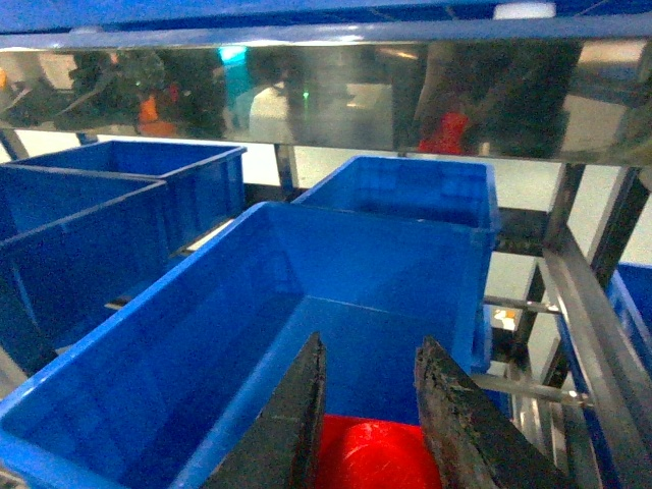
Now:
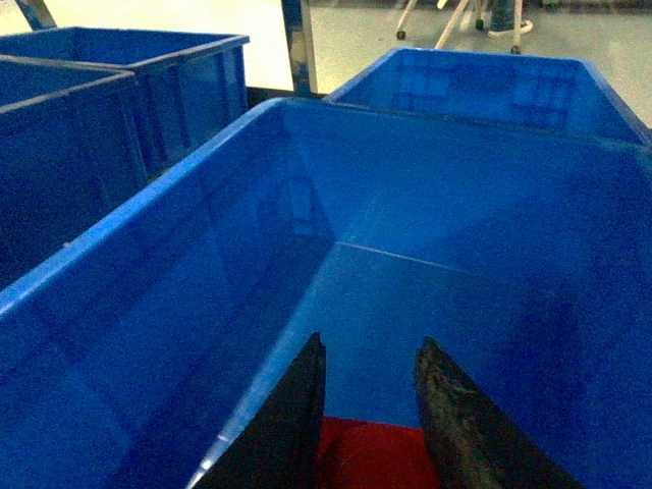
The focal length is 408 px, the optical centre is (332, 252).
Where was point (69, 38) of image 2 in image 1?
[109, 150]
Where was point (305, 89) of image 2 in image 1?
[288, 184]
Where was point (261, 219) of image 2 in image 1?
[253, 279]
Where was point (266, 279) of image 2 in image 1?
[256, 321]
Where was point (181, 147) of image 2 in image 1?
[194, 229]
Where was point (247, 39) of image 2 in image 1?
[245, 149]
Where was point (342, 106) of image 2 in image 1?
[306, 207]
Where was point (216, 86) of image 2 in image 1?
[221, 184]
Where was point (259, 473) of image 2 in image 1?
on the gripper
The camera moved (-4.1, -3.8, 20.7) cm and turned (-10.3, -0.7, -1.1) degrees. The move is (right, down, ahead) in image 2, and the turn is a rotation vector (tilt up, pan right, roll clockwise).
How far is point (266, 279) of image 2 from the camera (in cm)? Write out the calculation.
In image 1: (256, 321)
Lens distortion: small
With the camera's turn undone = (256, 321) rotated by (10.3, 0.7, 1.1) degrees = (262, 246)
Shift in y = 246 - 279 = -33 px
Pixels from centre = 246 - 252 = -6 px
Depth = (focal length * move down - pixels from centre * move ahead) / shift = (408 * (-3.8) - (-6) * 20.7) / (-33) = (-1550.4 - (-124.2)) / (-33) = -1426.2 / (-33) = 43.2 cm
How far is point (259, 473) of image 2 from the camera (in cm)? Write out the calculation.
In image 1: it moves with the camera, so can't triangulate
Estimated depth ≈ 6.0 cm
